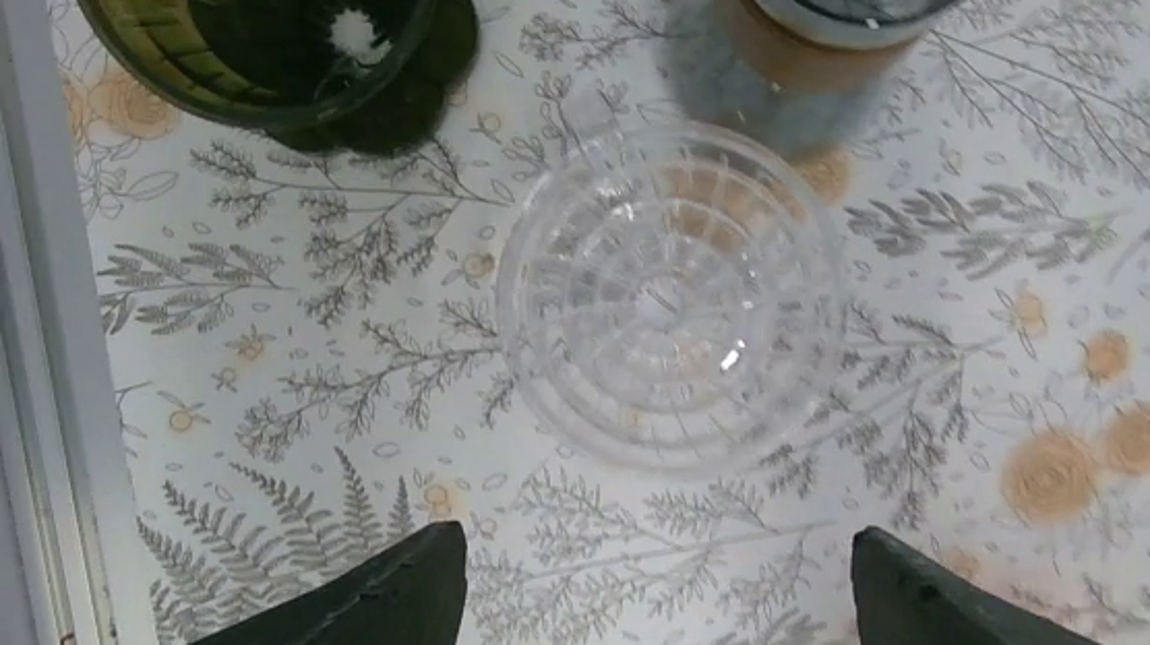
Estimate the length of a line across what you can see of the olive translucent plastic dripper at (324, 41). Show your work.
True size ≈ 12.2 cm
Opposite edges: (104, 41), (474, 41)
Size in pixels = 474 − 104 = 370 px
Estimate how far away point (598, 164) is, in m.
0.313
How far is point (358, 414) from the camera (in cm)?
32.4
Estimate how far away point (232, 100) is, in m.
0.239
